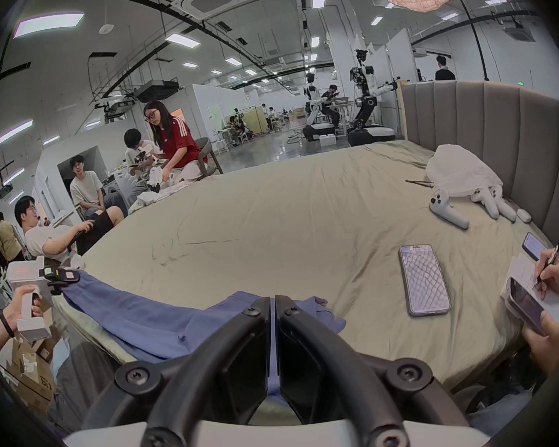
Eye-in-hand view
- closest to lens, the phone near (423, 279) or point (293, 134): The phone near (423, 279)
